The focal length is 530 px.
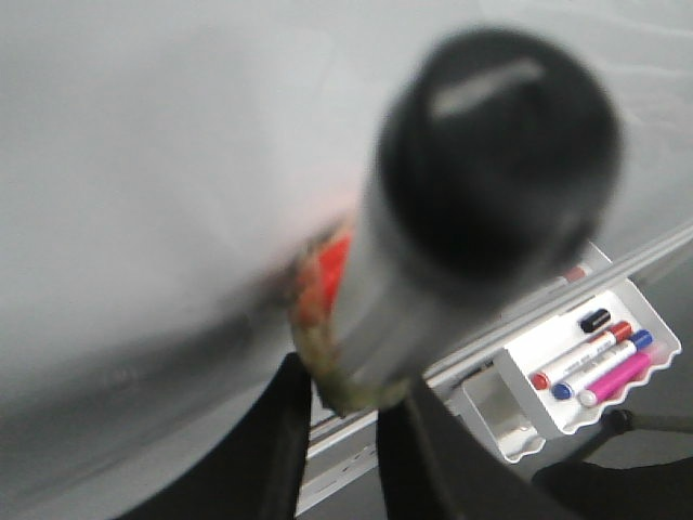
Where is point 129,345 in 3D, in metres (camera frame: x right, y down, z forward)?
(-0.039, 0.019, 0.097)

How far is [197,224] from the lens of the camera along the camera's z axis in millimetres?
79

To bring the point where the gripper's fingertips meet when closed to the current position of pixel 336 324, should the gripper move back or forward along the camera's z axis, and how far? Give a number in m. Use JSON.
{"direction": "back", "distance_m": 0.022}

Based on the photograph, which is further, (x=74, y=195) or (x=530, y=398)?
(x=530, y=398)

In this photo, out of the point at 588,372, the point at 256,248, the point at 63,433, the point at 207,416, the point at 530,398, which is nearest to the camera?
the point at 256,248

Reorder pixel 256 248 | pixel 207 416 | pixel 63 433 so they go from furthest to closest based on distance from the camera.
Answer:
pixel 207 416 → pixel 63 433 → pixel 256 248

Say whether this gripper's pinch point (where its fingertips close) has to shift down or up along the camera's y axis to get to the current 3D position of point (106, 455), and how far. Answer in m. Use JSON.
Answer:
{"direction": "down", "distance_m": 0.023}

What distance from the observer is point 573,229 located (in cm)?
19.0

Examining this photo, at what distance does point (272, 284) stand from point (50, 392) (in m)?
0.04

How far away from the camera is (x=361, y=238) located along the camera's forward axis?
0.09 meters

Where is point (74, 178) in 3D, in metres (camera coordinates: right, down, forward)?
(-0.031, -0.007, 0.061)

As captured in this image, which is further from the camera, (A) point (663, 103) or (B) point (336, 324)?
(A) point (663, 103)

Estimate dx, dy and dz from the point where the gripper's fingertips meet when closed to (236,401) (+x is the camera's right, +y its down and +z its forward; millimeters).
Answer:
(-32, 14, 39)

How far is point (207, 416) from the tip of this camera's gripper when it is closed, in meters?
0.06

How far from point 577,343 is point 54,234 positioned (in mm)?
545

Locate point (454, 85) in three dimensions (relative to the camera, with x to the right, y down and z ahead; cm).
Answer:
(1.8, -2.6, 9.0)

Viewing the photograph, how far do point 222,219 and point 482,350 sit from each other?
0.27 m

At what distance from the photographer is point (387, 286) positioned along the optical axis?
0.09 m

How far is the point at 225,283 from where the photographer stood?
0.10 meters

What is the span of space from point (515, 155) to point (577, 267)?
26.6 cm

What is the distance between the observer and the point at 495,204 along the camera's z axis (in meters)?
0.10

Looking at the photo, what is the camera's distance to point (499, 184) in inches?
3.83

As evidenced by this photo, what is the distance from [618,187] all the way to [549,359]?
344mm

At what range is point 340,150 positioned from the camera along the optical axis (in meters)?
0.08

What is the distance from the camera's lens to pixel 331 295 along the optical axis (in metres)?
0.09
